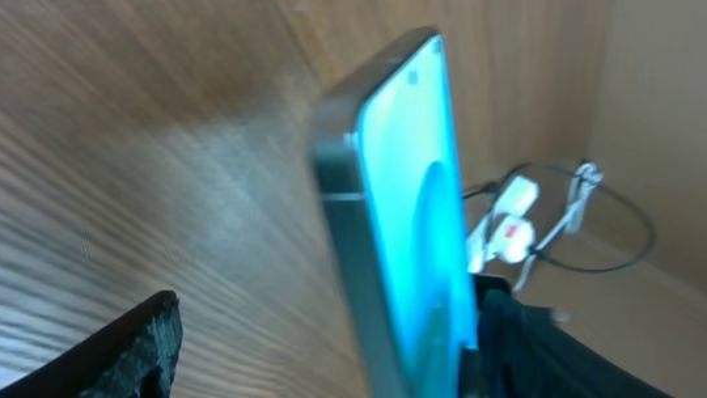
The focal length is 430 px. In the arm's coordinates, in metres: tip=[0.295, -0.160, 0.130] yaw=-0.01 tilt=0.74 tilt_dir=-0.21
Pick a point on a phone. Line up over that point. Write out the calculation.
Phone: pixel (382, 127)
Where the gripper would land: (114, 103)
Error right in the image ≈ 0.006 m
Error up in the image ≈ 0.048 m, after correcting for the viewing angle (in raw pixels, the point is below the landing spot)
Image right, in the arm's axes = (cos(yaw), sin(yaw)) = (cos(-0.01), sin(-0.01)) = (1.000, -0.010)
Image up, in the arm's axes = (-sin(yaw), cos(yaw)) = (0.010, 1.000)
Move = error right * image right + error up * image up = 0.006 * (1.000, -0.010) + 0.048 * (0.010, 1.000) = (0.006, 0.048) m
Goal = tip + move = (0.295, -0.160) + (0.006, 0.048) = (0.301, -0.112) m
Length of the move = sqrt(0.006^2 + 0.048^2) = 0.048 m
Lined up to begin with (within 0.02 m)? 0.048 >= 0.02, so no
